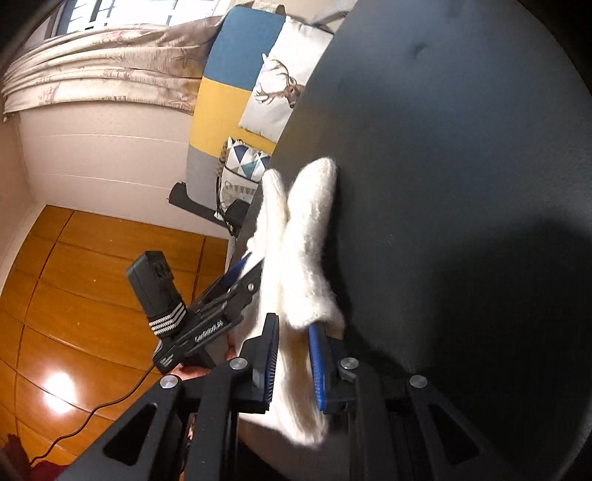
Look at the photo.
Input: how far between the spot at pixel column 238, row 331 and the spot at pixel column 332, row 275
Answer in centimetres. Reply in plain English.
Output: I get 12.6 centimetres.
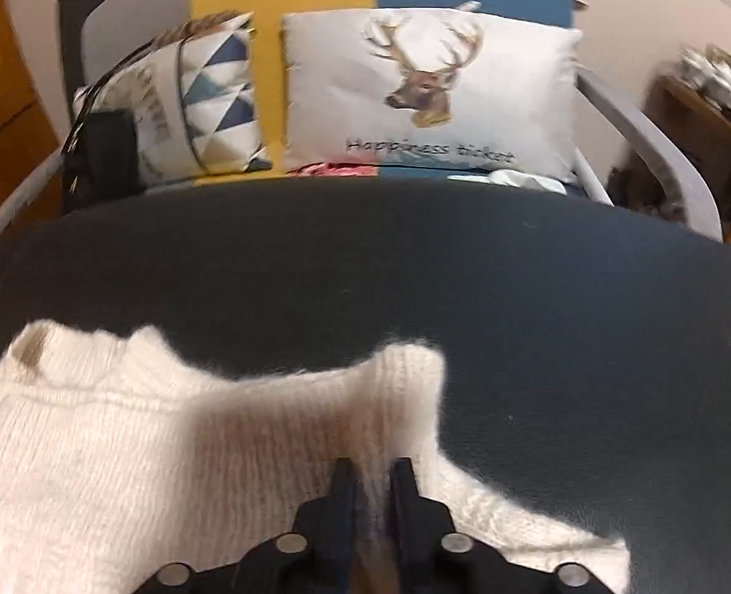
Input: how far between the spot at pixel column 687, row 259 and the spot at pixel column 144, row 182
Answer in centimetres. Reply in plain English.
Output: I get 91.1 centimetres.
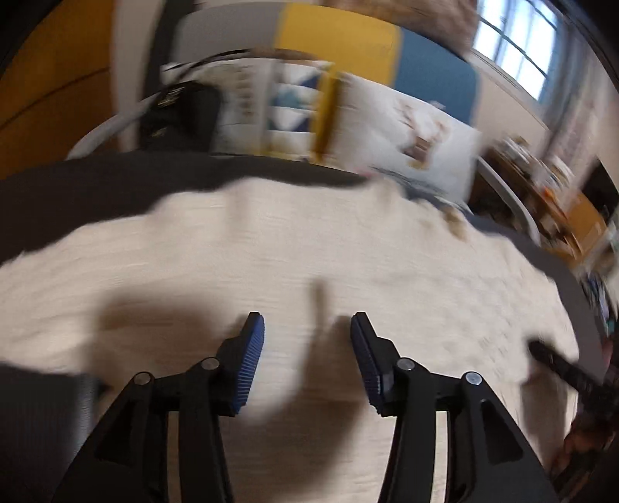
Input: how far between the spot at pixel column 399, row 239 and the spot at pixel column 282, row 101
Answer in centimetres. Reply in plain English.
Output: I get 52.5 centimetres.
